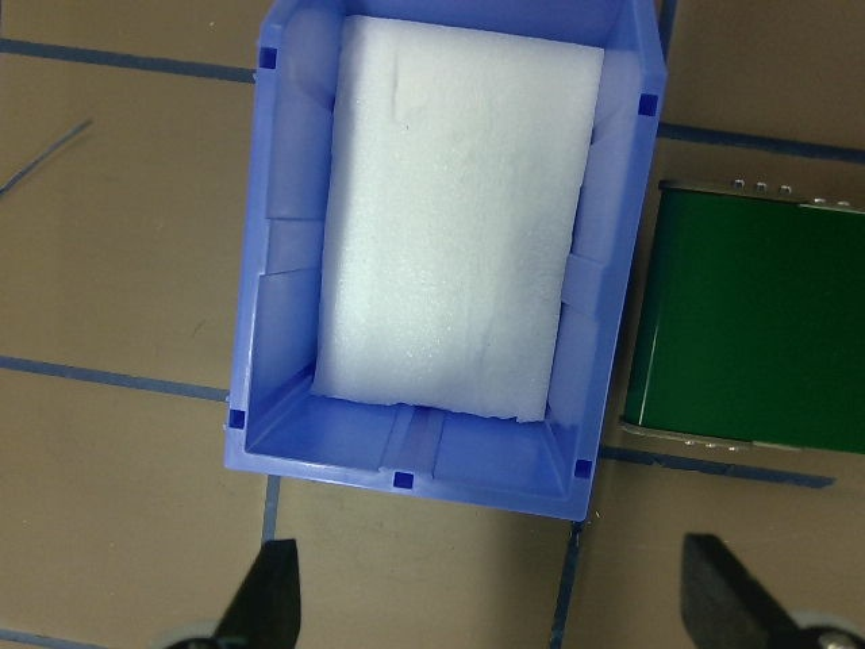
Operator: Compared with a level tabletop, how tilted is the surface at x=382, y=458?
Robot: 89°
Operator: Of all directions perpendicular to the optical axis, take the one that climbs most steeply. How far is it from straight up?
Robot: 81°
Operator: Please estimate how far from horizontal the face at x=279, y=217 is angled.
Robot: 87°
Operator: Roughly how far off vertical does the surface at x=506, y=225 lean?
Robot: 90°
